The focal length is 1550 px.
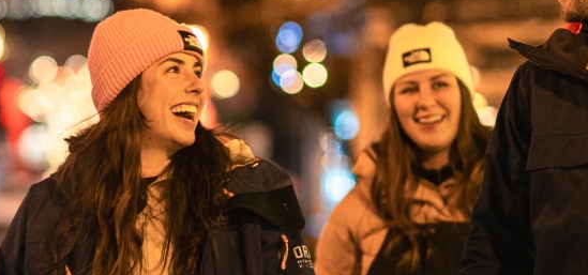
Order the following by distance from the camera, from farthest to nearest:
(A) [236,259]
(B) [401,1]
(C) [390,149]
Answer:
(B) [401,1]
(C) [390,149]
(A) [236,259]

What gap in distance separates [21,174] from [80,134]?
42316 mm

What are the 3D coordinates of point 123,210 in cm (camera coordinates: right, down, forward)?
(-48, 21, 434)

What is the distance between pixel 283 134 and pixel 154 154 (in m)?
44.3

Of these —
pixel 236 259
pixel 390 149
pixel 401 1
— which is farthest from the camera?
pixel 401 1

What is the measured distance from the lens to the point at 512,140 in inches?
171

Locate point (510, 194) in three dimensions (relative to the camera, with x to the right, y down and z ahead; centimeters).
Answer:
(59, 15, 433)

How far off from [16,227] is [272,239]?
0.75 m

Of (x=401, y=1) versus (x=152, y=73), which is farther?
(x=401, y=1)

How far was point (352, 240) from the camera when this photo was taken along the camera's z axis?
5627 mm

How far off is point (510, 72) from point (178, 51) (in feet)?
50.8

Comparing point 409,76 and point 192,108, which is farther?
point 409,76

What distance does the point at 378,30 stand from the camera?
84.6 ft

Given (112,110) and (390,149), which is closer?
(112,110)

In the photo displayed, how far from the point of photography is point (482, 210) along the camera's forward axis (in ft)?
14.4

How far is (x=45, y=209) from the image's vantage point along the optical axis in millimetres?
4446

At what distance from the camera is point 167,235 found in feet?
14.2

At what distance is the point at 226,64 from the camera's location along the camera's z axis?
138 feet

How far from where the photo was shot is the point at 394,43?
6144mm

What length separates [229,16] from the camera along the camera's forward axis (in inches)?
1182

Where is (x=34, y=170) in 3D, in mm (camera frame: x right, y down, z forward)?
(-7827, 1019, 46367)

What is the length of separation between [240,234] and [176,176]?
11.4 inches

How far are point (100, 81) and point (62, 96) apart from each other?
41.7m
